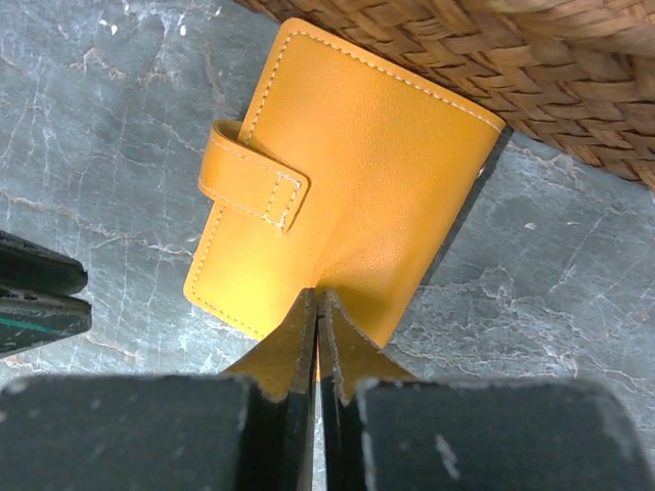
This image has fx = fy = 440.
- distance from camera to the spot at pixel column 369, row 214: 0.140 metres
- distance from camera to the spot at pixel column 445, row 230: 0.141 metres
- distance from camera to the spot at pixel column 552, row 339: 0.147 metres
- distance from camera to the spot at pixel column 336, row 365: 0.083 metres
